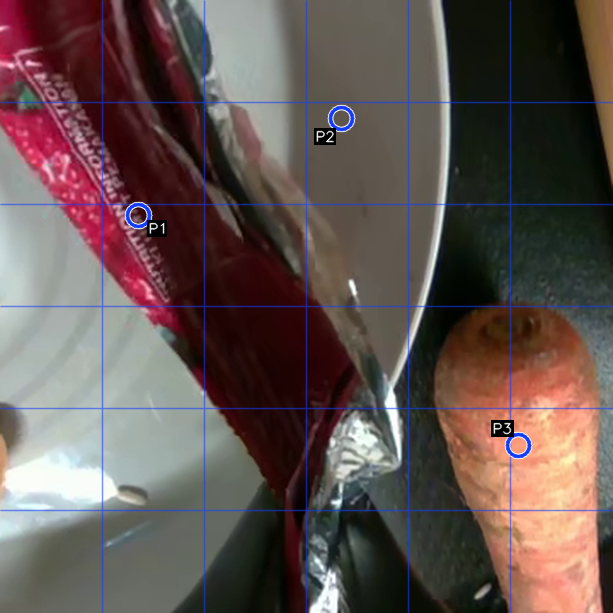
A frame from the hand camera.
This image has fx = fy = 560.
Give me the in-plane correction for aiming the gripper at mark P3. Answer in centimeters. 3.5 cm to the right, 1.0 cm up
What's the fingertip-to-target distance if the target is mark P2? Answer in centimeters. approximately 6.4 cm
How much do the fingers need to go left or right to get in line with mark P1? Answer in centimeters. 2.3 cm to the left
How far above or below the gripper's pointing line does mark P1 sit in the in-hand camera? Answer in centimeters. 5.0 cm up
